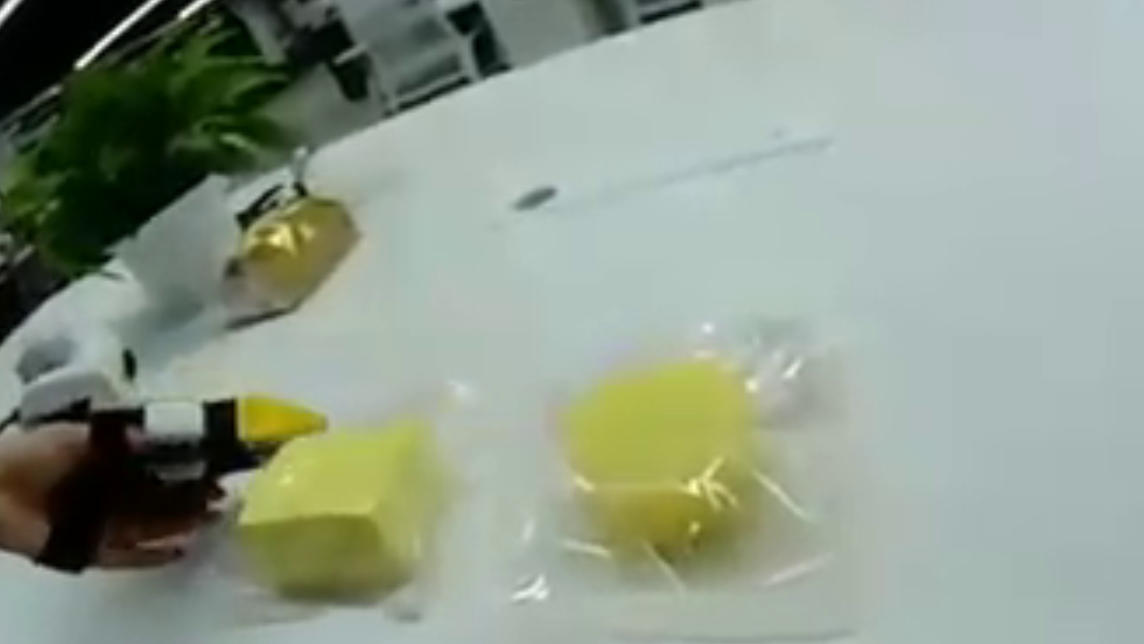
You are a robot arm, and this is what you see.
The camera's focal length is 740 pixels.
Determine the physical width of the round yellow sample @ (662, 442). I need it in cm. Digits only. 6.8
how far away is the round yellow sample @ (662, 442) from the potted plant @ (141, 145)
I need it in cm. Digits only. 70.0
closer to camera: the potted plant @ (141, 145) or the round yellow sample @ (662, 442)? round yellow sample
